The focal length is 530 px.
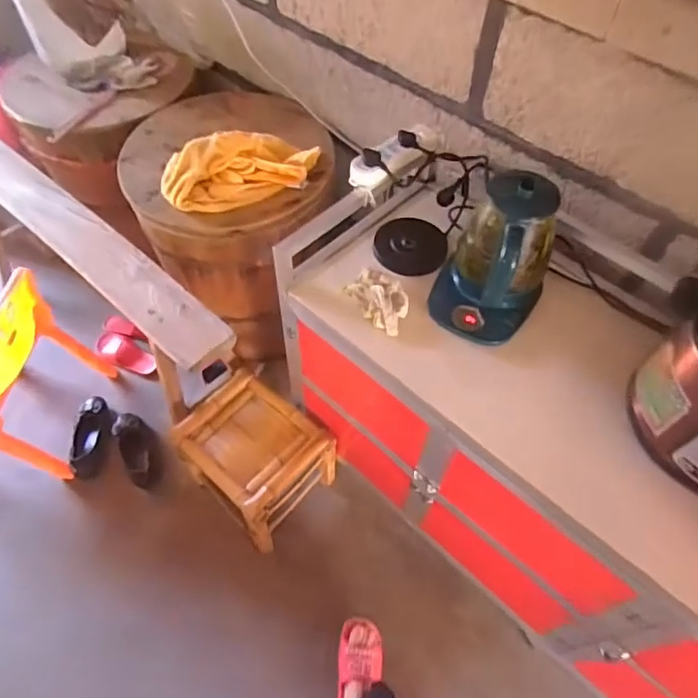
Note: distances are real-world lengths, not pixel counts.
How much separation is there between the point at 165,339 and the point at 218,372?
0.313 m

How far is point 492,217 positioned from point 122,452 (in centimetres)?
121.3

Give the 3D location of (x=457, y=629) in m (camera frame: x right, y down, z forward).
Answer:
(0.271, 0.697, 1.328)

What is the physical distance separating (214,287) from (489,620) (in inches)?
41.52

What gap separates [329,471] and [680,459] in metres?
0.891

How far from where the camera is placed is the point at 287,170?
1235 mm

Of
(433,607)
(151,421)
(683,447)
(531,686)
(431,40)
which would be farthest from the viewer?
(151,421)

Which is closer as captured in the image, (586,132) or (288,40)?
(586,132)

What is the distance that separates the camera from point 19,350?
50.49 inches

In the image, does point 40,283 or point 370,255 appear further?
point 40,283

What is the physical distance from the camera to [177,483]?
1471 millimetres

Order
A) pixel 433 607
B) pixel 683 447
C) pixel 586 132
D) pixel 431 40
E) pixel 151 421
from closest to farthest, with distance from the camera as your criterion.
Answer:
pixel 683 447 < pixel 586 132 < pixel 431 40 < pixel 433 607 < pixel 151 421

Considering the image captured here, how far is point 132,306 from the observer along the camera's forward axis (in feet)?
3.937

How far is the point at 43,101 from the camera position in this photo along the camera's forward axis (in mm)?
1464

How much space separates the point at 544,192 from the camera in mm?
848

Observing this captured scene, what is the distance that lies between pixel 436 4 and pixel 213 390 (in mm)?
986

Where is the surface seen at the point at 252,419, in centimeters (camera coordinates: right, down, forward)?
(-23.4, 17.1, 129.1)

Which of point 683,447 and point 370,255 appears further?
point 370,255

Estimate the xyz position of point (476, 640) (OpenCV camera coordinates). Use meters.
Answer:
(0.312, 0.714, 1.310)

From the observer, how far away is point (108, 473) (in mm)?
1527

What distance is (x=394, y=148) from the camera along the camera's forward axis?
102.4cm

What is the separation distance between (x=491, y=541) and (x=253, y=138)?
102.9cm

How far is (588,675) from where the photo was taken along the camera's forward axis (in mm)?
1187
